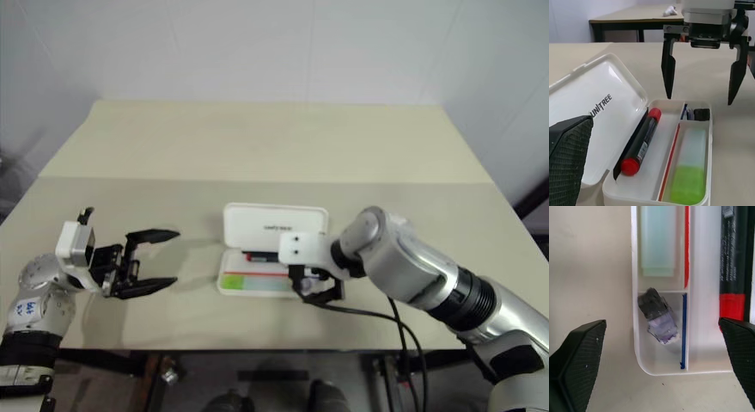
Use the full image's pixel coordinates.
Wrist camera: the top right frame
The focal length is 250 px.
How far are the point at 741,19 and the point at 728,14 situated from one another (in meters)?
0.04

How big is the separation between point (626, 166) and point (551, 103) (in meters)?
0.09

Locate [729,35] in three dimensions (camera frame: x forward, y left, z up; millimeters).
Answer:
(277, -87, 76)

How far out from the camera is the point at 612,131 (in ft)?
0.89

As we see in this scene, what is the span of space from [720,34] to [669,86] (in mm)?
93

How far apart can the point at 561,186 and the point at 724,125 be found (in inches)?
11.00

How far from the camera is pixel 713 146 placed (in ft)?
0.93

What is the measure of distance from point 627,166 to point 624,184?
0.02m

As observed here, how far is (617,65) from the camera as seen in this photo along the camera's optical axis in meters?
0.33

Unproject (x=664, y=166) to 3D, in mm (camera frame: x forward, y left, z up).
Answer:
(252, -13, -65)

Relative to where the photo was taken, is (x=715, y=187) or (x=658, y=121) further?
(x=658, y=121)

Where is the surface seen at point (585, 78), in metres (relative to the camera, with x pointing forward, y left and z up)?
(0.275, 0.073, 0.027)

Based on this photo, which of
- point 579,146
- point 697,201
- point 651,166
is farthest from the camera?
point 651,166

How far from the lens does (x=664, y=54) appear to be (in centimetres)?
30.6

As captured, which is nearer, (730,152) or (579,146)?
(579,146)

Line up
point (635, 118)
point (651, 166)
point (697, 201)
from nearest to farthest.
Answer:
point (697, 201)
point (651, 166)
point (635, 118)

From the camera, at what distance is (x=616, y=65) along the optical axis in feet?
1.09

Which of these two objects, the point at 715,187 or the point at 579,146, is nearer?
the point at 579,146

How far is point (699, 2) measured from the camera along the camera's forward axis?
0.796 feet

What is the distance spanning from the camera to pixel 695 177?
21.7 cm

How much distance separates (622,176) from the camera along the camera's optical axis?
239mm

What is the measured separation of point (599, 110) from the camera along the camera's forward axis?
0.27 meters

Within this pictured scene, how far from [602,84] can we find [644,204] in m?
0.15
